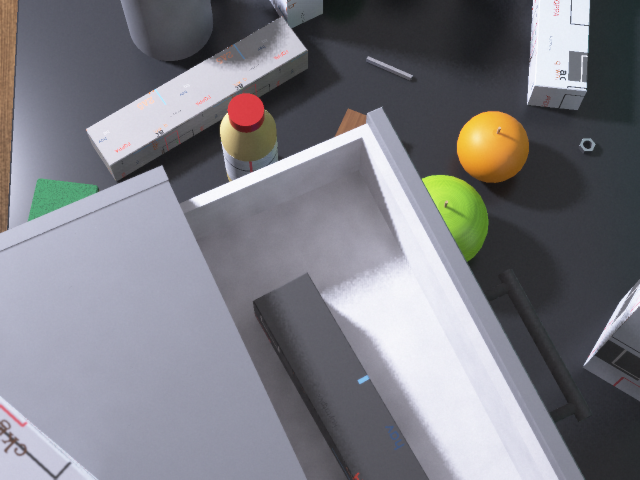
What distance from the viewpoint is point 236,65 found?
1068 mm

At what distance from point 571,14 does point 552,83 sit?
0.250 ft

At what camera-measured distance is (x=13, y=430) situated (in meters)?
0.415

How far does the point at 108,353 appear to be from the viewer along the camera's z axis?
72.8cm

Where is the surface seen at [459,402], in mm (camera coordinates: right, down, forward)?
(97, 114, 806)

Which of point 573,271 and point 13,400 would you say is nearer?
point 13,400

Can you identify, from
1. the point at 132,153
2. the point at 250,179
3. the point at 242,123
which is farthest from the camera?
the point at 132,153

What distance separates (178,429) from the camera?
2.337 feet

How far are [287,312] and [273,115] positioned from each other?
346 millimetres

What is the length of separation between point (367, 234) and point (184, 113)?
280 millimetres

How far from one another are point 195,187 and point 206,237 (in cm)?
22.6

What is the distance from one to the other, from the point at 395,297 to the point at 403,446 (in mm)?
119

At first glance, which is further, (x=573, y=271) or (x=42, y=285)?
(x=573, y=271)

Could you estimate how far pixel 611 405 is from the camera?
999 mm

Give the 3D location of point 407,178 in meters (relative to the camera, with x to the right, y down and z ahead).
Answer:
(0.060, -0.042, 0.786)

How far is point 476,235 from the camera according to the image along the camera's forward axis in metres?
0.986

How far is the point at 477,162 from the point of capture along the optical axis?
1.027 m

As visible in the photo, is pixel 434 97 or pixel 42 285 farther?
pixel 434 97

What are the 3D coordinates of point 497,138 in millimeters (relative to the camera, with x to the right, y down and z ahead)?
(157, -90, 1019)

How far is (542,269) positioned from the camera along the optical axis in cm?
104.1

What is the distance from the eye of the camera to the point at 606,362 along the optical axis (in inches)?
38.07

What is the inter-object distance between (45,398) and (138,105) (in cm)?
40.1

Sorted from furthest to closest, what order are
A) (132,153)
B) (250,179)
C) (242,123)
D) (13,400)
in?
(132,153), (242,123), (250,179), (13,400)
